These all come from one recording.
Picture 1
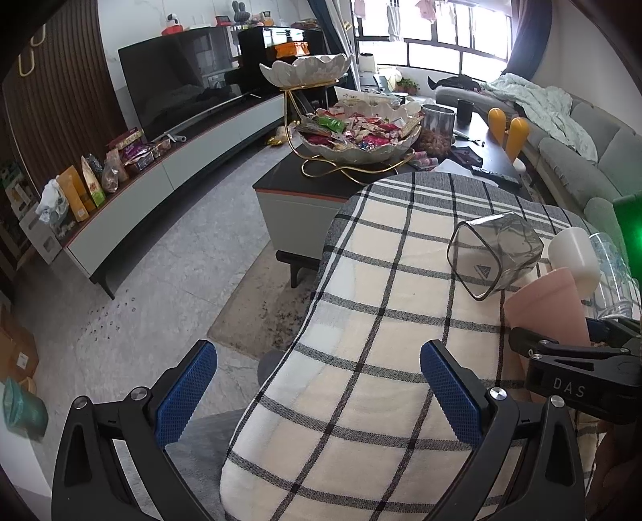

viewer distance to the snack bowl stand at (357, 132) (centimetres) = 47
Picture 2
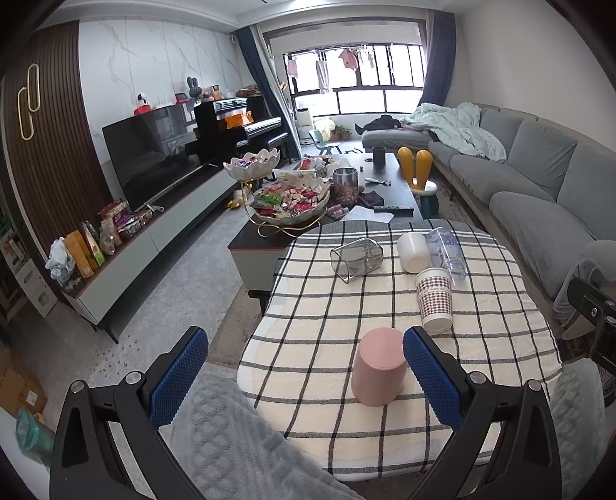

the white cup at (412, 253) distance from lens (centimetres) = 43
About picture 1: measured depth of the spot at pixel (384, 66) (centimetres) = 304
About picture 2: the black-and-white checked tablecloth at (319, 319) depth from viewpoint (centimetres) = 40
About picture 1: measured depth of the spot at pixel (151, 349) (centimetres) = 73
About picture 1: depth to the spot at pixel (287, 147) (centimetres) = 171
